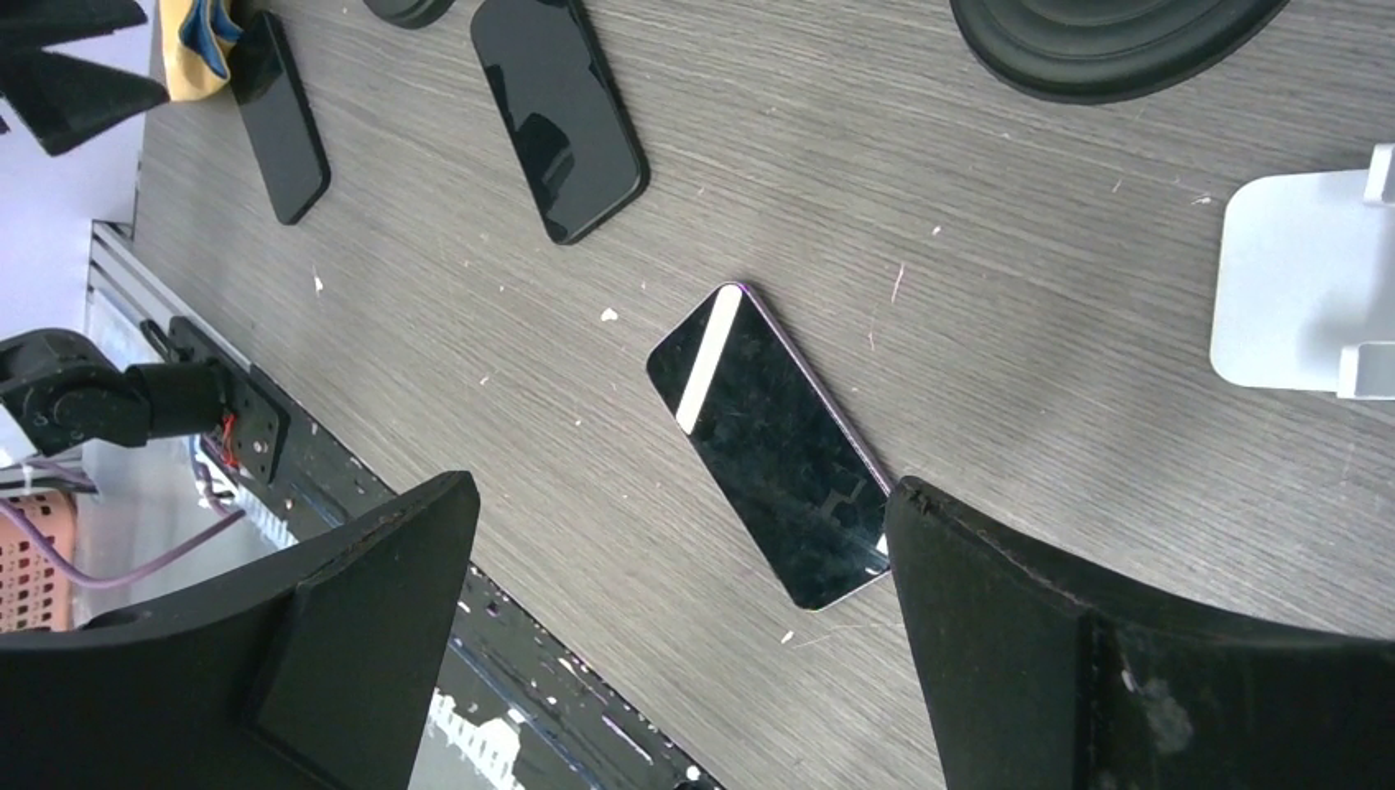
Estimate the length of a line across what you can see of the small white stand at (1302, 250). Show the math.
Actual span ≈ 6.7 cm
Edges: (1302, 173), (1302, 390)
Span in pixels = 390 - 173 = 217 px
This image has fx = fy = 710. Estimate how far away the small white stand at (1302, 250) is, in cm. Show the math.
Distance from the camera = focal length × actual span / span in pixels = 710 × 6.7 / 217 = 21.9 cm
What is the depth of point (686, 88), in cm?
33.9
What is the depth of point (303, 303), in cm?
54.2
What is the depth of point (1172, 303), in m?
0.243
